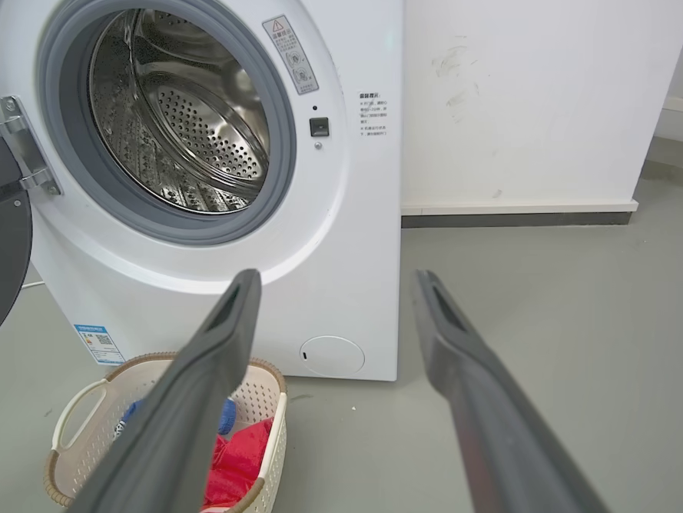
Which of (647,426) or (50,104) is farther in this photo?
(647,426)

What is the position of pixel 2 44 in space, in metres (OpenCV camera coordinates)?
(-0.419, -0.263, 0.438)

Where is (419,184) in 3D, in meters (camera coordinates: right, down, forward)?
(0.221, -0.207, 1.099)

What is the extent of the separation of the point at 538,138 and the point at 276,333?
32.96 inches

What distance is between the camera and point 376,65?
0.396 meters

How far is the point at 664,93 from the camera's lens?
0.912 meters

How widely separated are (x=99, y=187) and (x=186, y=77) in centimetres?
38.2

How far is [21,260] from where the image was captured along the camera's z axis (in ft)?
1.673

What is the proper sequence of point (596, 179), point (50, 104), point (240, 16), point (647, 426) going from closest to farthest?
point (240, 16) < point (50, 104) < point (647, 426) < point (596, 179)

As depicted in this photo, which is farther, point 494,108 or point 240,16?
point 494,108

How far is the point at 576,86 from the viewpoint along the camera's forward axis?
92.3 cm

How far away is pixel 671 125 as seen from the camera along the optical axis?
1.368 metres

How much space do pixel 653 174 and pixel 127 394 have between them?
5.712 ft

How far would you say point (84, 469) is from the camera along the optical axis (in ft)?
1.669

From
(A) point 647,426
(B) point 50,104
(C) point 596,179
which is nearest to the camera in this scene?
(B) point 50,104

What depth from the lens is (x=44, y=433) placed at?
66.9 centimetres

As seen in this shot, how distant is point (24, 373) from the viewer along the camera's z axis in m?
0.802

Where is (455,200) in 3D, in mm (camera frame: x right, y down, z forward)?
(330, -164, 1111)

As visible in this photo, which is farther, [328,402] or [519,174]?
[519,174]

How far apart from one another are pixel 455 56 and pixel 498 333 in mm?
652

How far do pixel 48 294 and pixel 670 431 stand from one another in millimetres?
1444

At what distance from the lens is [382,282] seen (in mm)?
559

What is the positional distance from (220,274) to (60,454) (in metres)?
0.321
